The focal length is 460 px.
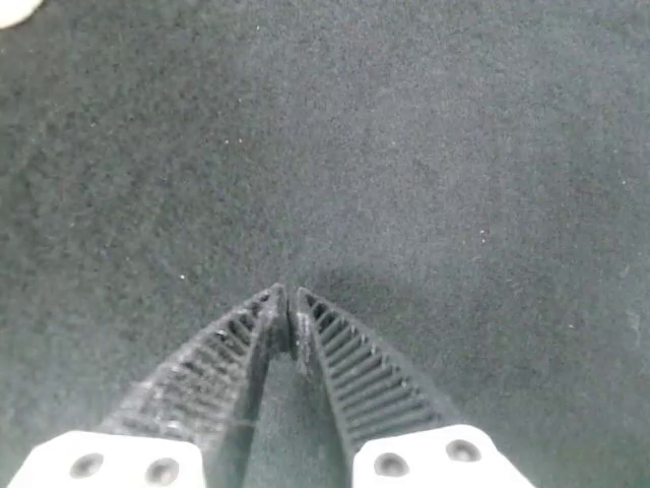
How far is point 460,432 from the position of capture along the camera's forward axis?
77mm

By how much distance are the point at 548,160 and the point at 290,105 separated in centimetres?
8.6

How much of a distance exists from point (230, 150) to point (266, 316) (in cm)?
5.6

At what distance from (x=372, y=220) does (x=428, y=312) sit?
3.3cm

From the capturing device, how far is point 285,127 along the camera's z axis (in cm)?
14.4

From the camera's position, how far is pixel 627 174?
6.11 inches

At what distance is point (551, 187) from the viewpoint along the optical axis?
5.96 inches

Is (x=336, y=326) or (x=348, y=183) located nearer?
(x=336, y=326)

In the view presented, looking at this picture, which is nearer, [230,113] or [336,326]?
[336,326]

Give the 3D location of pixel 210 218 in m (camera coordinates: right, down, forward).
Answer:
(-0.032, -0.006, 0.137)

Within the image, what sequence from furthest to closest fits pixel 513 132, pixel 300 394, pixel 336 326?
1. pixel 513 132
2. pixel 300 394
3. pixel 336 326

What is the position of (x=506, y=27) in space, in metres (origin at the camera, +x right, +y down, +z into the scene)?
(0.064, -0.072, 0.159)

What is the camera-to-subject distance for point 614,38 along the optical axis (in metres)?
0.163

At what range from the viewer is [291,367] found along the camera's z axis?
5.12 inches

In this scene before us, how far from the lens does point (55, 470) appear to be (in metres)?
0.068

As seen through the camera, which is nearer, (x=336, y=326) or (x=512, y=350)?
(x=336, y=326)

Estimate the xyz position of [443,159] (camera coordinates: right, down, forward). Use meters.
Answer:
(0.040, -0.025, 0.149)

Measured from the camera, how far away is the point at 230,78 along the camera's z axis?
14.5 cm

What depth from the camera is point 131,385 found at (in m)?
0.127

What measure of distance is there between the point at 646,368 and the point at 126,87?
0.601 ft

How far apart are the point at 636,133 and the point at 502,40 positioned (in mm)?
56

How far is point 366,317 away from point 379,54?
0.085 metres

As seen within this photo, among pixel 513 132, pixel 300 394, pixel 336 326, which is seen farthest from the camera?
pixel 513 132
